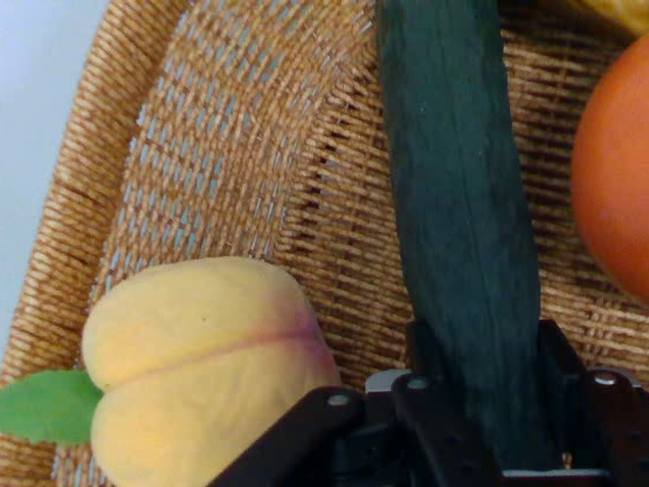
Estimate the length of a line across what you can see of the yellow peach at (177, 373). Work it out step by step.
Physical size ≈ 7.4 cm
Edges: (91, 442), (295, 281)
Size in pixels = √((295 − 91)² + (442 − 281)²) = 260 px
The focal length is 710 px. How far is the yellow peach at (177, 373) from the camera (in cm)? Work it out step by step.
Depth = focal length × physical size / size in pixels = 710 × 7.4 / 260 = 20.2 cm
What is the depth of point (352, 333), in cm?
25.4
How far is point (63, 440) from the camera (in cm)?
19.5
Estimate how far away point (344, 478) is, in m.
0.14
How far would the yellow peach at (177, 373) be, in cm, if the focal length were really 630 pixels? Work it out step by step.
Depth = focal length × physical size / size in pixels = 630 × 7.4 / 260 = 17.9 cm
